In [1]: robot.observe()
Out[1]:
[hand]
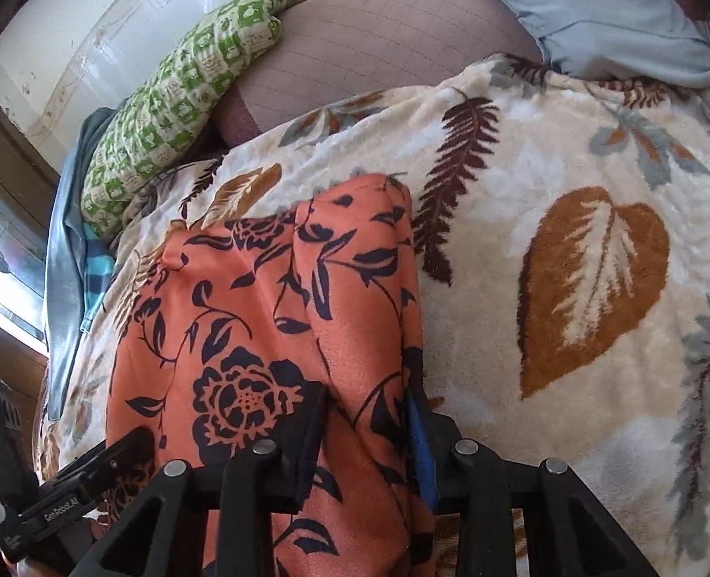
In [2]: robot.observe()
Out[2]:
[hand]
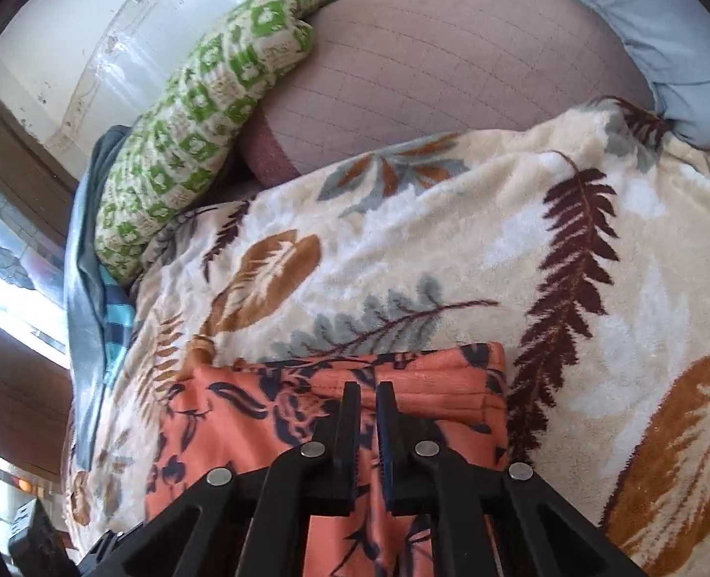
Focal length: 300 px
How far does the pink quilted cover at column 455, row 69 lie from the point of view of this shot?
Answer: 24.3 cm
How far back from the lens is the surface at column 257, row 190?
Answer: 42.5 cm
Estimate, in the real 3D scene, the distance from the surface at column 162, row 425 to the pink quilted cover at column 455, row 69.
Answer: 42.5 cm
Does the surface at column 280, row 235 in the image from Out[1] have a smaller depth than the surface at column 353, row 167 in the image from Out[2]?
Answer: yes
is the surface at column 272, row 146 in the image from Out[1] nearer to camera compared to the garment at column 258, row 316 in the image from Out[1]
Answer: no
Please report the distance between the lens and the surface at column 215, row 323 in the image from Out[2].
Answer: 29.3 cm
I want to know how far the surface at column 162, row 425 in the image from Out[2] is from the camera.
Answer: 18.4 cm
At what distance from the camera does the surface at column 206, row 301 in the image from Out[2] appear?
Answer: 32.8 cm
